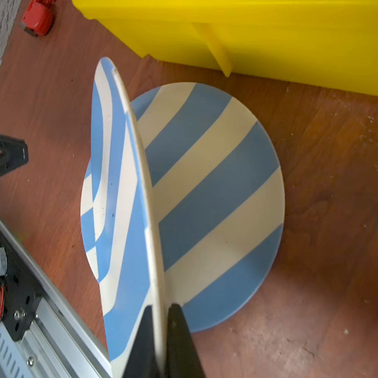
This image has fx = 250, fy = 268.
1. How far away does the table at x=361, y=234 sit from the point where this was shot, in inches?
6.6 in
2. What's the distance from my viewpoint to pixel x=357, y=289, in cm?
16.7 cm
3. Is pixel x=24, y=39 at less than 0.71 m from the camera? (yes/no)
yes
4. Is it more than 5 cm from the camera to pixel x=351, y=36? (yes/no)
yes
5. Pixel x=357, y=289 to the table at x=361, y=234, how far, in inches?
1.2 in
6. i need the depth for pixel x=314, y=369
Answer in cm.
17.2 cm
